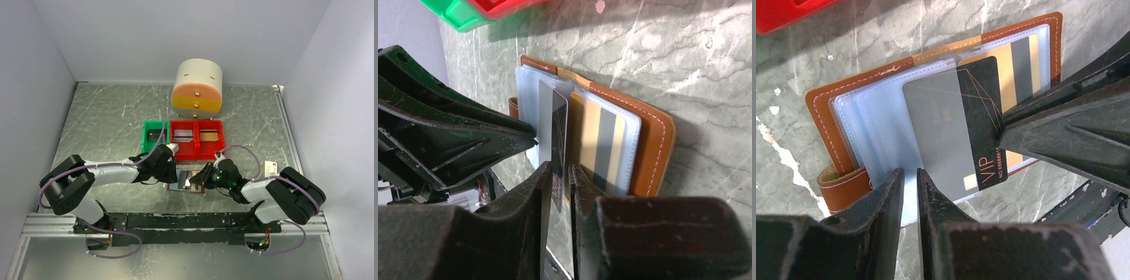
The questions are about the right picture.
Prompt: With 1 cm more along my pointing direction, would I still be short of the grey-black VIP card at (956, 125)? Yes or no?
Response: yes

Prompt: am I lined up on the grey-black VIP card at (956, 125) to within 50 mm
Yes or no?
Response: yes

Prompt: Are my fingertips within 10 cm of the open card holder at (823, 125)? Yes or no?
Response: yes

